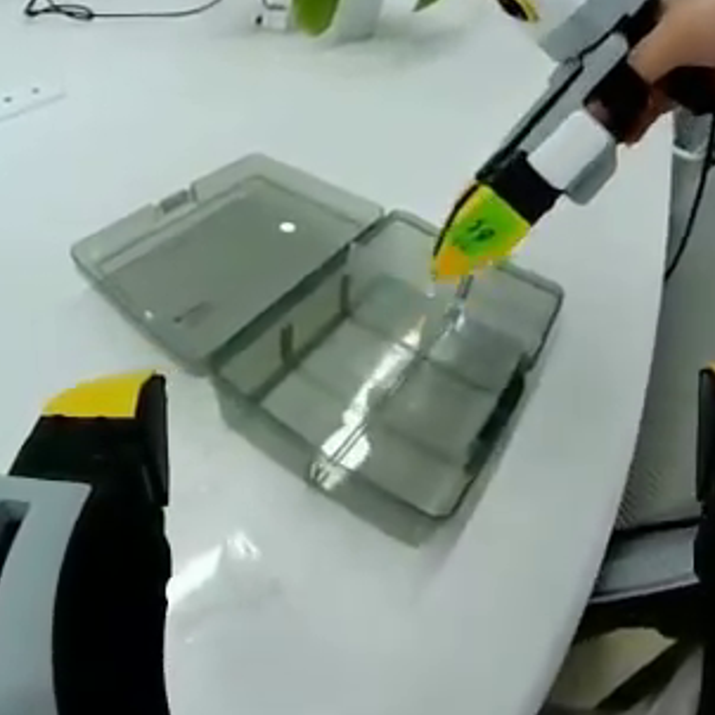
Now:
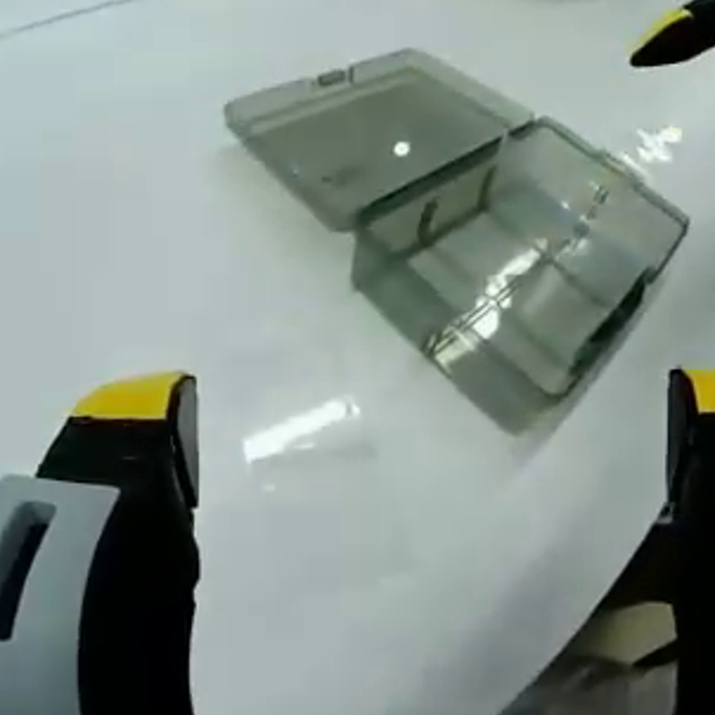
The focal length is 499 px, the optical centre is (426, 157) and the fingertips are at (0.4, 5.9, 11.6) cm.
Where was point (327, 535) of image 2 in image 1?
[252, 671]
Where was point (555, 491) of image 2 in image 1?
[467, 598]
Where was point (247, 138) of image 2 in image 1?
[98, 281]
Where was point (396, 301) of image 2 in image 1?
[268, 439]
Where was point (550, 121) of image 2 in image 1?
[401, 214]
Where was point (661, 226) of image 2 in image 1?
[534, 300]
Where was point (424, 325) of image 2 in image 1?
[300, 458]
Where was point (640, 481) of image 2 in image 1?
[557, 571]
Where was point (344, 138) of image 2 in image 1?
[194, 267]
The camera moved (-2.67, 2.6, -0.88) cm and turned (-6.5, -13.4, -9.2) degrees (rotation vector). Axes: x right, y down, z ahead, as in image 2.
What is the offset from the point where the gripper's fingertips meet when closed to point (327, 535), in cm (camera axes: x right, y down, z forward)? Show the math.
In image 1: (252, 671)
Lens distortion: too large to triangulate
Depth ≈ 14.4 cm
Right of the camera ≈ -3.7 cm
Down from the camera ≈ 14.1 cm
From the fingertips = (right, down, depth) − fingertips = (-3.7, 14.1, 14.4) − (0.4, 5.9, 11.6) = (-4.1, 8.2, 2.8) cm
Is that point where the fingertips would close? no
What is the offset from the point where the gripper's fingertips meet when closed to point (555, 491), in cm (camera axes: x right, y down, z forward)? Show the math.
In image 1: (467, 598)
Lens distortion: too large to triangulate
Depth ≈ 17.4 cm
Right of the camera ≈ 5.5 cm
Down from the camera ≈ 14.3 cm
From the fingertips = (right, down, depth) − fingertips = (5.5, 14.3, 17.4) − (0.4, 5.9, 11.6) = (5.1, 8.4, 5.8) cm
Is that point where the fingertips would close? no
